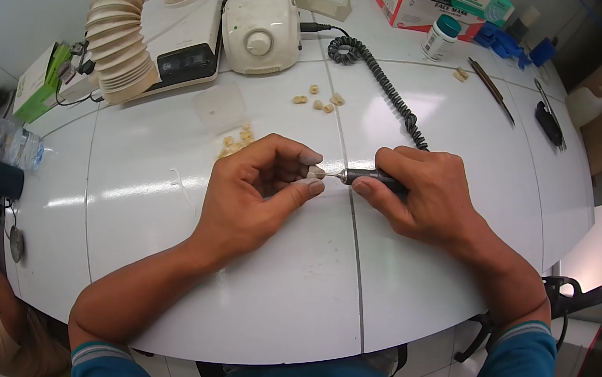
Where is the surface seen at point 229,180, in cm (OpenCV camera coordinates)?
(-5.9, -0.7, 19.1)

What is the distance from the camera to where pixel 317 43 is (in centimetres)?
31.4

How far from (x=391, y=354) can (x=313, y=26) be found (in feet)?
2.219

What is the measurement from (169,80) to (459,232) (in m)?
0.386

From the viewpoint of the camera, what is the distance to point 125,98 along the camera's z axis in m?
0.168

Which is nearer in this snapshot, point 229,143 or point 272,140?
point 272,140

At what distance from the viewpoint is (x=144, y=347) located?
23.3cm

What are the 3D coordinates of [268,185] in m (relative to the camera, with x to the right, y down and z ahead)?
(-0.034, -0.003, 0.251)

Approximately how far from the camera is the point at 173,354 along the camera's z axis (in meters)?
0.240

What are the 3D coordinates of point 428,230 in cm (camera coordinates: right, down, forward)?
(12.6, 4.1, 20.9)

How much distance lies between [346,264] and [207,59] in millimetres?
299

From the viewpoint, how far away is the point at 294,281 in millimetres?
254

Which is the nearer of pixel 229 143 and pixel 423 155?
pixel 423 155

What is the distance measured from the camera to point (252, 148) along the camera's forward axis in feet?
0.650

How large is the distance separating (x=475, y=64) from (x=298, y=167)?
0.403 meters

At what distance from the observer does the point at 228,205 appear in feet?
0.631

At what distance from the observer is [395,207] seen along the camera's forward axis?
21.6cm

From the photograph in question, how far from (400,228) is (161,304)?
0.273 m

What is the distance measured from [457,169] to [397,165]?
75 mm

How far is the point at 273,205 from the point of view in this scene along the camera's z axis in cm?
20.9
